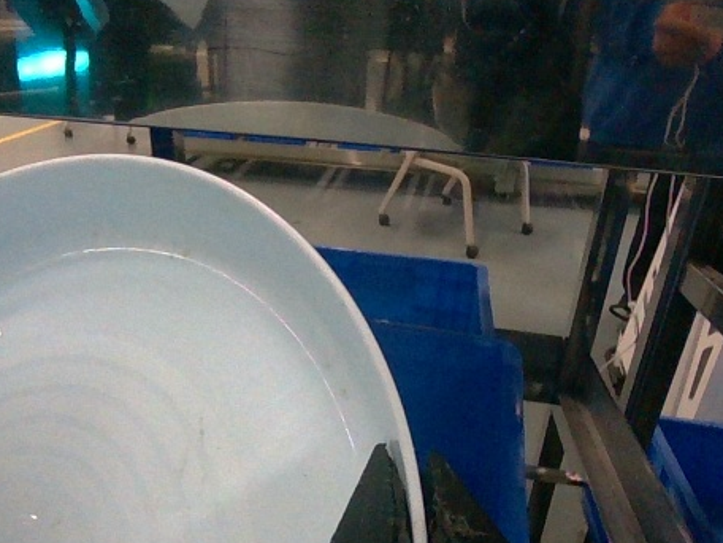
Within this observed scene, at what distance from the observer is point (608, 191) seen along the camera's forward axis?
2.927 feet

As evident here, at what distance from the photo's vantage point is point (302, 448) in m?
0.108

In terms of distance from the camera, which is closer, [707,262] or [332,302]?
[332,302]

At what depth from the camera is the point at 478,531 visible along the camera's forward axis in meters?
0.076

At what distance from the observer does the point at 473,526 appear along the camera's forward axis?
0.077 m

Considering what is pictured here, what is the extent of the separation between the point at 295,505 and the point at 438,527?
3.4 centimetres

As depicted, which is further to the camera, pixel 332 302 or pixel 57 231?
pixel 57 231

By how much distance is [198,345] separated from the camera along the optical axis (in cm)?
12.5

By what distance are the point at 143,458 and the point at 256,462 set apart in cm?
2.4

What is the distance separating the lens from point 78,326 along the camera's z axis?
13.6cm

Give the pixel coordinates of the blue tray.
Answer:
(463, 405)

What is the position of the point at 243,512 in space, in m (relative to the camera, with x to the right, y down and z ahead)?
(-0.021, 0.043, 0.109)

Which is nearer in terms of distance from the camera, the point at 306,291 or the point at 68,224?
the point at 306,291

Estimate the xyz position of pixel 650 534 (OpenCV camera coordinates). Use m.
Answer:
(0.279, 0.254, 0.599)

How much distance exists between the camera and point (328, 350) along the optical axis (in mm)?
107

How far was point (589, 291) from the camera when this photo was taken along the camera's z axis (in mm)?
955

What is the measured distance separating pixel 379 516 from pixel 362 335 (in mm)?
26
